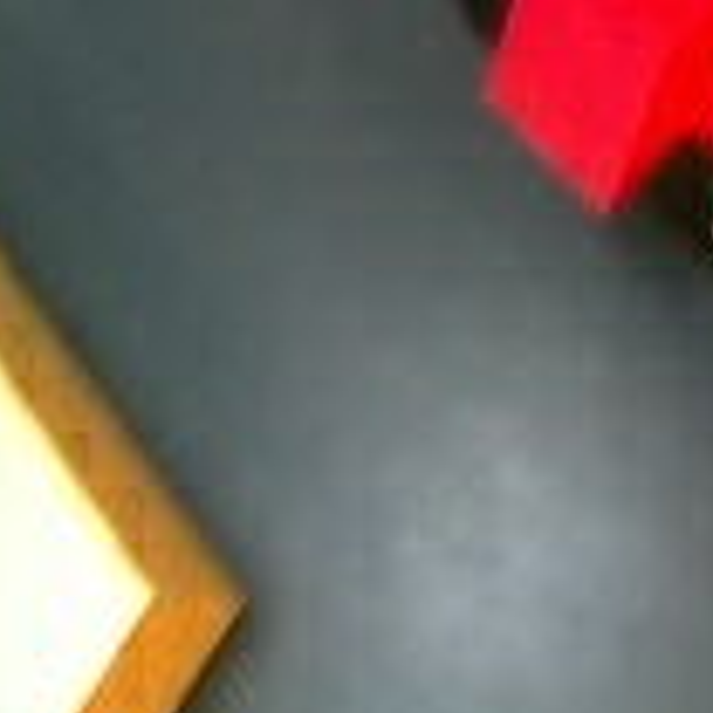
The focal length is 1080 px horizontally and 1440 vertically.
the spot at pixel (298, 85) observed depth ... 29.7 cm.
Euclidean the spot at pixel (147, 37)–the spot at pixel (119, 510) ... 11.5 cm.
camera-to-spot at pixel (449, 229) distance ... 27.9 cm.
